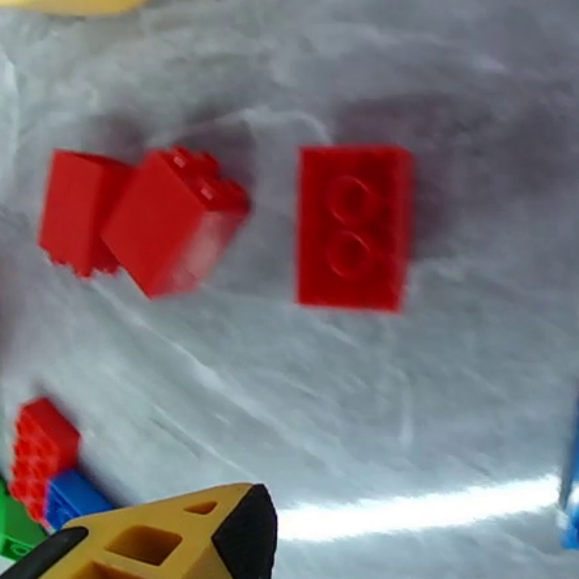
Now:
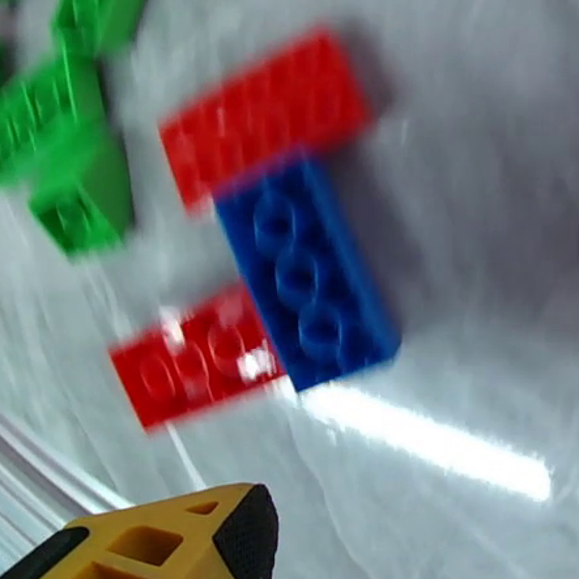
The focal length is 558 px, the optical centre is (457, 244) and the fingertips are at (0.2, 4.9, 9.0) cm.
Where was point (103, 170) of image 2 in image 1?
[14, 520]
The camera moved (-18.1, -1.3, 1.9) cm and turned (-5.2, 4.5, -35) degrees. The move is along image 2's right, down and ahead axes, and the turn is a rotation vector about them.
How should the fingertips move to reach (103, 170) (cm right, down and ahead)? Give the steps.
In image 1: (14, 520)
Lens distortion: too large to triangulate
Estimated depth ~ 15.8 cm
Right of the camera ~ -12.1 cm
Down from the camera ~ -2.5 cm
From the fingertips = (right, down, depth) - fingertips = (-12.1, -2.5, 15.8) - (0.2, 4.9, 9.0) = (-12.3, -7.4, 6.8) cm
Between the fingers? no
